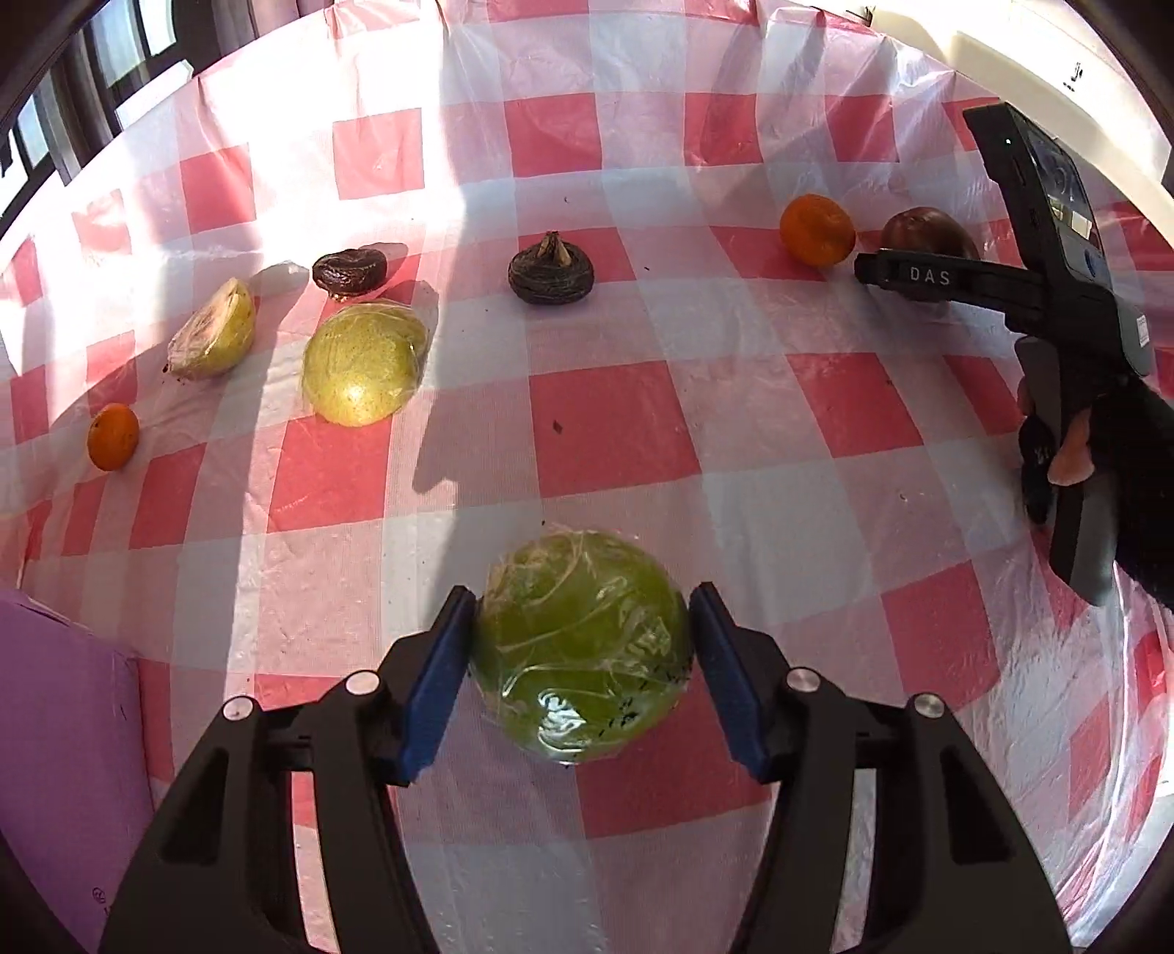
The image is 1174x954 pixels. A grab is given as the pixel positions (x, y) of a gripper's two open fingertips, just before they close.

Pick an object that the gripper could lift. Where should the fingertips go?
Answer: [[307, 324], [411, 255]]

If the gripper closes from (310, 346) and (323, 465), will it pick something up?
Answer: No

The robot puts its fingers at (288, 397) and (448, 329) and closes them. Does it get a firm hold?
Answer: Yes

